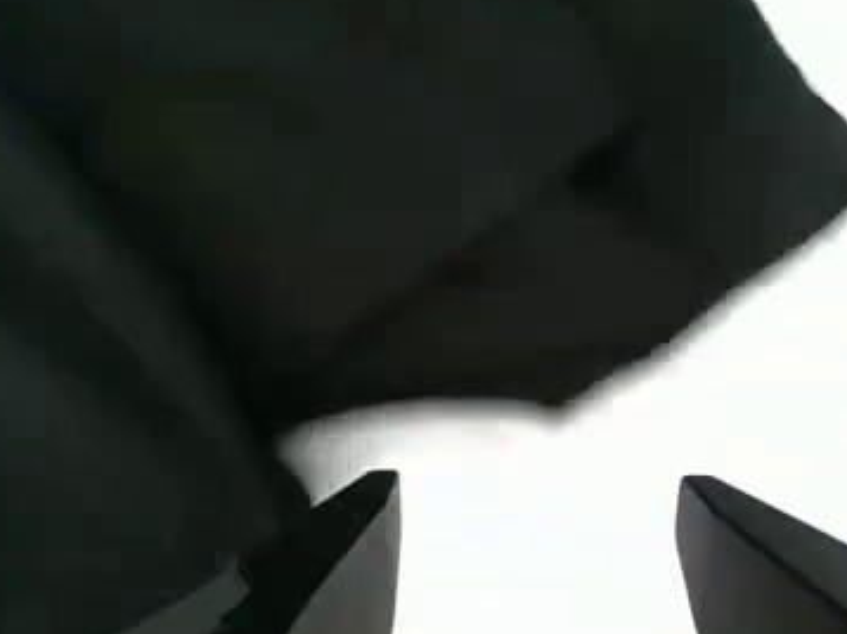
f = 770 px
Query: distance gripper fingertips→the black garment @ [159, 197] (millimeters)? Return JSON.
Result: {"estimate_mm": 135}
